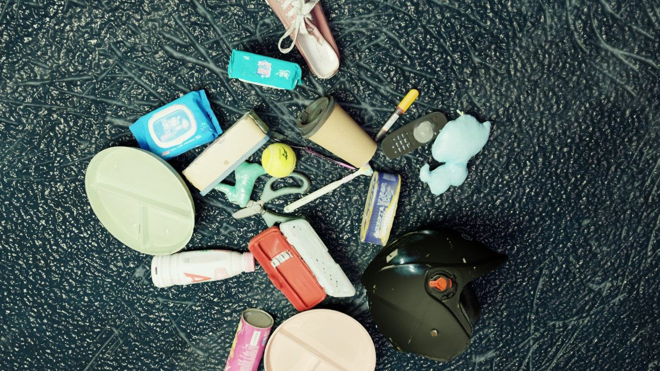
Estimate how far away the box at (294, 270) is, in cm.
95.2
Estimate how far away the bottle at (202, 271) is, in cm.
94.9
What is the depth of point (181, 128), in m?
0.838
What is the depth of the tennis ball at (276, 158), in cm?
89.3
